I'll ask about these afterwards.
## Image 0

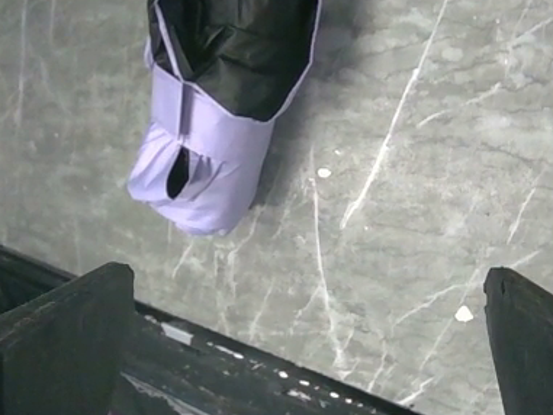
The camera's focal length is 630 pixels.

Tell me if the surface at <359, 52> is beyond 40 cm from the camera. No
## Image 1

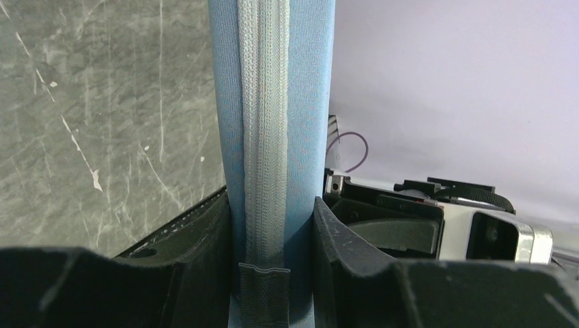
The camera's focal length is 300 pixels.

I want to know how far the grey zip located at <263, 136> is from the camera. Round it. Its depth is about 10 cm.
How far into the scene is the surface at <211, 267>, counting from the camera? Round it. 8 cm or so.
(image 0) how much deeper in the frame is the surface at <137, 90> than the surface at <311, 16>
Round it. Estimated 13 cm.
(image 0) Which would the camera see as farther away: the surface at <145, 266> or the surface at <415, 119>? The more distant is the surface at <145, 266>.
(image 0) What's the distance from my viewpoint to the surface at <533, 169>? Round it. Roughly 28 cm.
